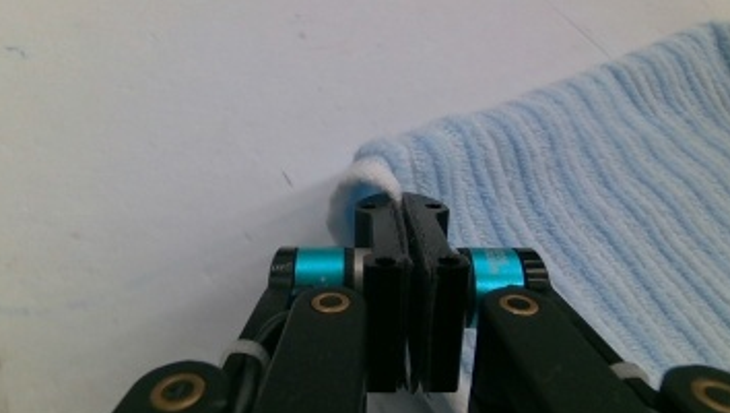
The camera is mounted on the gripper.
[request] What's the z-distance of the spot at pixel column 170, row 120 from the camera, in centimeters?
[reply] roughly 14.1 cm
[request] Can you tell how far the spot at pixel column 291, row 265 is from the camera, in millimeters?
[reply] roughly 82 mm
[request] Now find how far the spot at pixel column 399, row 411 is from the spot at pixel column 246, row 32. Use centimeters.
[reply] roughly 14.5 cm
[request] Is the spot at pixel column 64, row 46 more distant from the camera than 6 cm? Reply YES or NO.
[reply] YES
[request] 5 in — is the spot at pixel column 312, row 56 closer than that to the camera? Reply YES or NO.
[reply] NO
